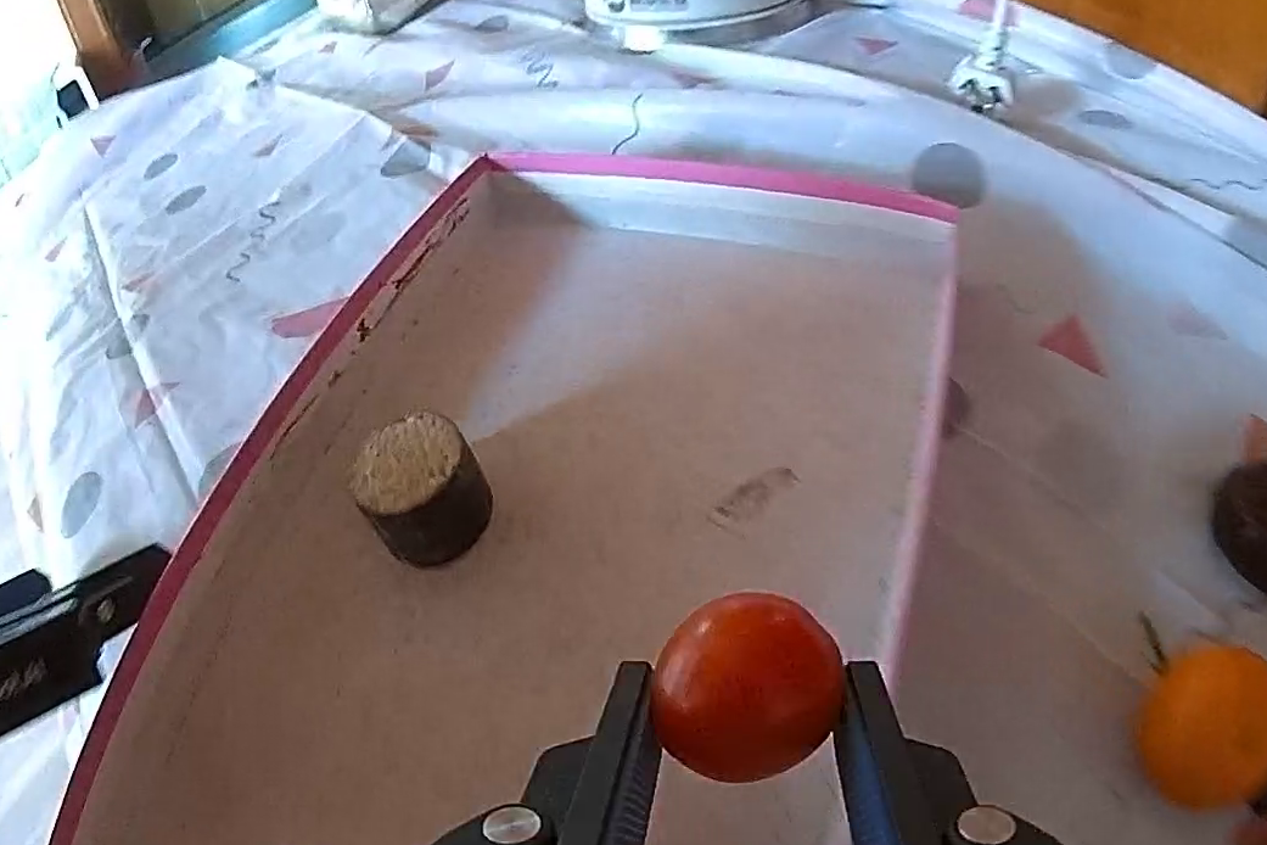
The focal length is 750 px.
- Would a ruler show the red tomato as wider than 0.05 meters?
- no
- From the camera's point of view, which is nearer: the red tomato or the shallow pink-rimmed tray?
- the red tomato
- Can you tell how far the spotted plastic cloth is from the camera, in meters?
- about 0.253 meters
